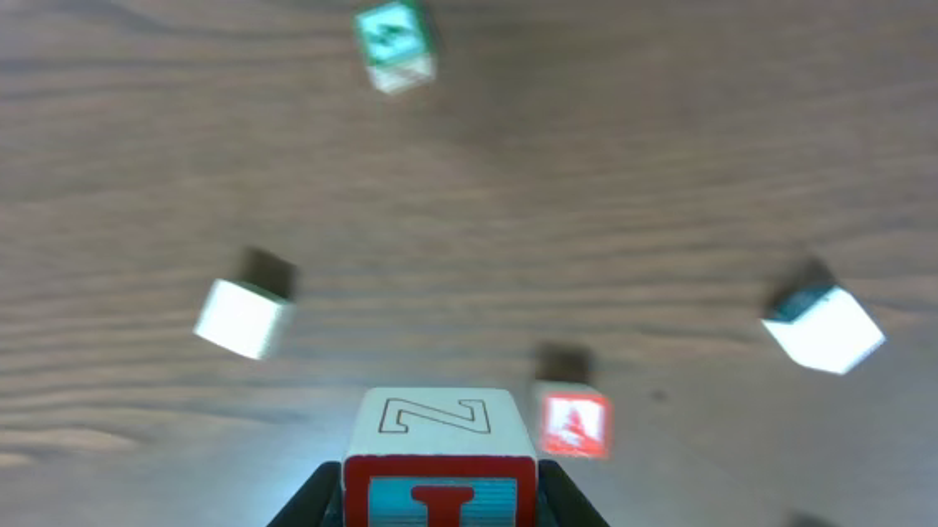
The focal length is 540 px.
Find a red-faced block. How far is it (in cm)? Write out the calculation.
Position in the image: (438, 483)
Opposite edges: (345, 492), (534, 492)
Size in the image = 534 - 345 = 189 px
Real size ≈ 2.9 cm
Distance = focal length · real size / size in the image = 540 · 2.9 / 189 = 8.3 cm
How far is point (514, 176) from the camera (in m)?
0.29
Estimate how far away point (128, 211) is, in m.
0.29
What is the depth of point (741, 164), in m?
0.29
